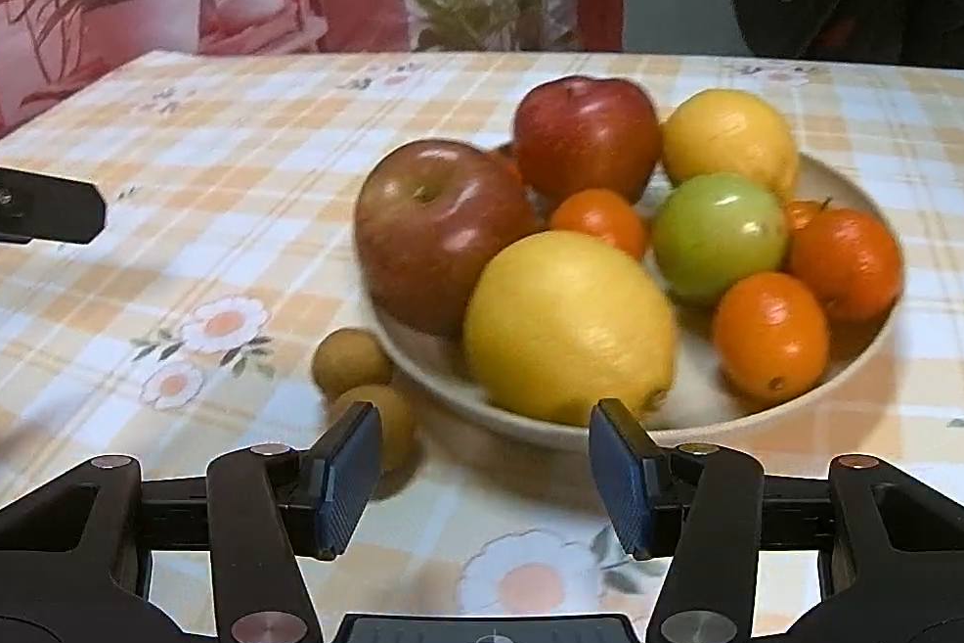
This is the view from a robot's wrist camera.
Comparing how far the big lemon at column 723, row 132 and the orange at column 771, row 331 are from the camera, the nearer is the orange.
